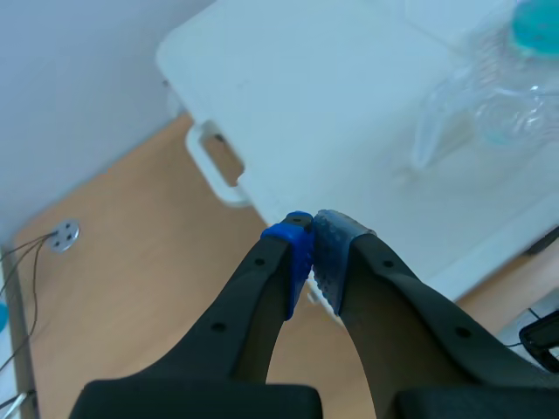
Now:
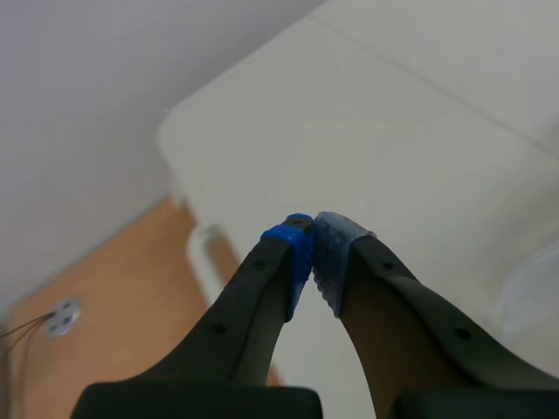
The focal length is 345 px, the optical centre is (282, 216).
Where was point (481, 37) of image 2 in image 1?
out of view
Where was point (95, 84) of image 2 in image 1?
[93, 11]
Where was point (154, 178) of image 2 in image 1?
[146, 110]
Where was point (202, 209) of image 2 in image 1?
[199, 112]
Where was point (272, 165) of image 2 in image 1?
[257, 76]
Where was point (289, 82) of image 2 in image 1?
[271, 11]
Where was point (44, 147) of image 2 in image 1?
[46, 71]
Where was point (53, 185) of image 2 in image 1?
[53, 110]
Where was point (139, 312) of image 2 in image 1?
[136, 227]
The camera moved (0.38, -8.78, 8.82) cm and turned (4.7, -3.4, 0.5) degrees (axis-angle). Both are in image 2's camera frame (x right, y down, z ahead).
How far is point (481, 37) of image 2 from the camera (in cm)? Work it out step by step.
Same point in image 1: out of view, so can't triangulate
Depth ≈ 36.1 cm
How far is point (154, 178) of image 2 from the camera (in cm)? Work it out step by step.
Same point in image 1: (146, 110)
Lens distortion: small
Without the rotation = (146, 110) rotated by (-4.7, 3.4, -0.5) degrees = (171, 143)
Shift in y = 143 − 178 = -35 px
Pixels from centre = 143 − 216 = -73 px
Depth = (focal length × move down − pixels from centre × move ahead) / shift = (345 × (-8.78) − (-73) × 8.82) / (-35) = (-3029.1 − (-643.86)) / (-35) = -2385.24 / (-35) = 68.1 cm
